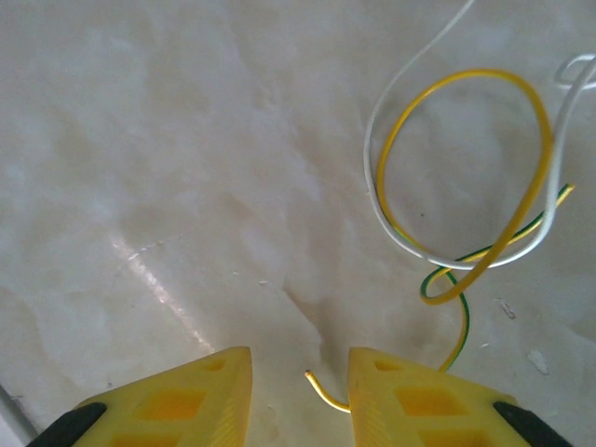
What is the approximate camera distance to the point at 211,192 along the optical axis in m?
0.11

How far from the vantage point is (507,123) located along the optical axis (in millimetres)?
108

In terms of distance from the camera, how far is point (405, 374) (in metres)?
0.07

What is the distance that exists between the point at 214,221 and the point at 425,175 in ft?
0.21

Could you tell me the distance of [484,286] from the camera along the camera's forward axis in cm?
10.3

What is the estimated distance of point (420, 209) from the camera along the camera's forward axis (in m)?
0.11

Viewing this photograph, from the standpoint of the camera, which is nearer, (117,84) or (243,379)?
(243,379)

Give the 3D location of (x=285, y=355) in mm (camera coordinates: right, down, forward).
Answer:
(-4, 37, 106)

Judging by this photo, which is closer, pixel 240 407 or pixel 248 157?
pixel 240 407

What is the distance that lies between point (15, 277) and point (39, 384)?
3.4 cm

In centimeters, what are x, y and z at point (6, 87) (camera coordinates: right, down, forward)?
(-9.7, -4.7, 12.1)

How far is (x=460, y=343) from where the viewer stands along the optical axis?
0.10m

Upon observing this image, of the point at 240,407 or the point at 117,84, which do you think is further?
the point at 117,84

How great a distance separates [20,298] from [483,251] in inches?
5.55

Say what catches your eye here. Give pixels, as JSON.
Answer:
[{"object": "yellow-green wire", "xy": [463, 74]}, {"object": "white wire", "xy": [369, 167]}]

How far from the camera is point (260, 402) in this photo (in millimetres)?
105

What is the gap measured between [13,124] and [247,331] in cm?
10.2

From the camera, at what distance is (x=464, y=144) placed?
0.11 metres
